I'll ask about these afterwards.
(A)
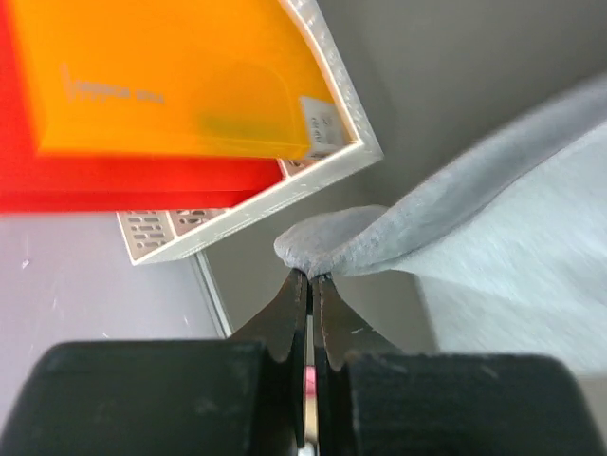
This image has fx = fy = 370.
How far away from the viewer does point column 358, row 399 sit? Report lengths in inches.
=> 1.3
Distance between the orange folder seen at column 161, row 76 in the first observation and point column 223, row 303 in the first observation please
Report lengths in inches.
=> 13.9
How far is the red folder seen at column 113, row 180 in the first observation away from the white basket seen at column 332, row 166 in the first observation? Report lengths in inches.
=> 8.0
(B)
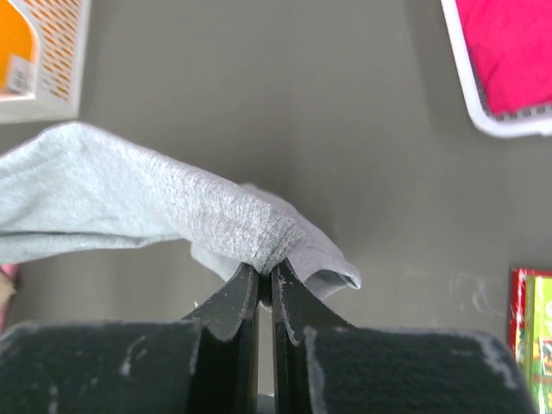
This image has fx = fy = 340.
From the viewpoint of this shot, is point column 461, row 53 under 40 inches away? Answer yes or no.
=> yes
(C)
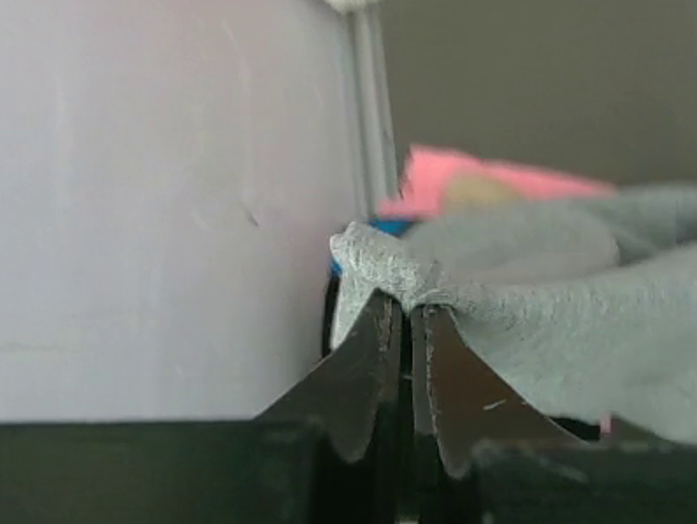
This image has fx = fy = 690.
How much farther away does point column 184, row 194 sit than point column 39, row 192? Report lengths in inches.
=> 4.0
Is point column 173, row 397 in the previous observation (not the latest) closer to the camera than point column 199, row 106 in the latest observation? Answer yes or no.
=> yes
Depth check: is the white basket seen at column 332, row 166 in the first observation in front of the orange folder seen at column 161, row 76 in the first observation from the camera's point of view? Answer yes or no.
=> no
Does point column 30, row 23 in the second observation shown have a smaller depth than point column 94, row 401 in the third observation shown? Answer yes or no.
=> no
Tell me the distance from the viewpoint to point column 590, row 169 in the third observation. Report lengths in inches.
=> 20.7
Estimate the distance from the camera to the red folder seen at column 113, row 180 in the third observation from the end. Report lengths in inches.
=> 10.9
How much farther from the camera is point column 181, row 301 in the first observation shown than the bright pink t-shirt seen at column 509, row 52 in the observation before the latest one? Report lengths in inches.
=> 4.6
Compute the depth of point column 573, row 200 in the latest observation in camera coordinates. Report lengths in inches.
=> 18.6
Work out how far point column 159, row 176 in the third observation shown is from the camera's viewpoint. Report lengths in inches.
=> 18.7
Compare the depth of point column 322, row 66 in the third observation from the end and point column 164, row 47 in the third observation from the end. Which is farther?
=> point column 322, row 66 in the third observation from the end
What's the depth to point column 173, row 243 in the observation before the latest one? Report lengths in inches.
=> 21.3
